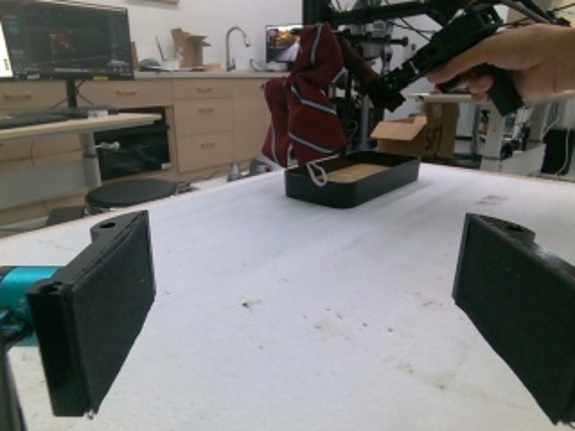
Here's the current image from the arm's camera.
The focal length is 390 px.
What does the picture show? A hand is holding a black gripper device that suspends a dark red striped cloth item by a black tray on a white table.
Report the depth value at the black tray near column 347, row 184. No need to be exact. Answer in a sentence. It's roughly 43 centimetres from the lens.
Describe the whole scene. A white tabletop with a few dark marks fills the foreground, framed by two black gripper jaws. Farther back, a hand holds a black device with dark red striped fabric near a black tray. Behind the table are wooden drawers, monitors, a faucet and a cardboard box in a room that looks like a lab or workshop.
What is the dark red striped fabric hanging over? The fabric is hanging over a black tray on the white table.
